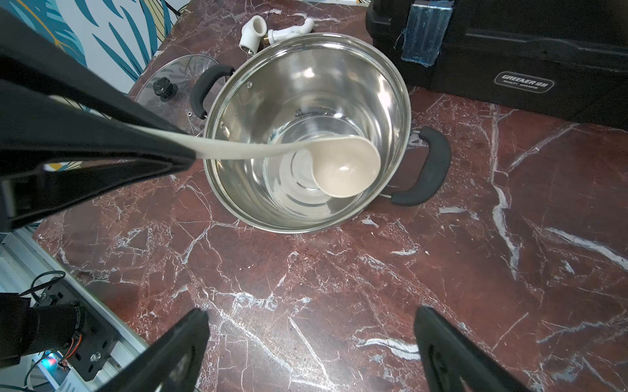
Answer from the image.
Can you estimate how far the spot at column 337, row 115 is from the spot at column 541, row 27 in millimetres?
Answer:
245 mm
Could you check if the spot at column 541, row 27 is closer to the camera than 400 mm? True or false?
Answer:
true
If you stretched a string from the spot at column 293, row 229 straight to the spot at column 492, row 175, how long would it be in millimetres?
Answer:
293 mm
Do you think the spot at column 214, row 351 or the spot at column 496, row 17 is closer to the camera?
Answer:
the spot at column 496, row 17
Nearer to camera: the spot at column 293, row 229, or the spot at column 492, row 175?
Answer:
the spot at column 293, row 229
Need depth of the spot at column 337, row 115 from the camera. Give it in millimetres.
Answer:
375 mm
